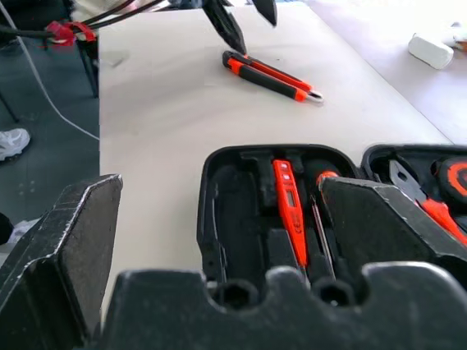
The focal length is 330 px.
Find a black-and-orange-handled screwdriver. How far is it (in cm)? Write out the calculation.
Pixel: (249, 68)
Edges: (222, 56), (321, 101)
Size in the image = √((321 - 222)² + (101 - 56)²) = 109 px
Physical size ≈ 13.7 cm
Depth = focal length · physical size / size in the image = 330 · 13.7 / 109 = 41.5 cm
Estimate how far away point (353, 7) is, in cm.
56.2
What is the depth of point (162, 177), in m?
0.31
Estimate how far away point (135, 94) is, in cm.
40.3
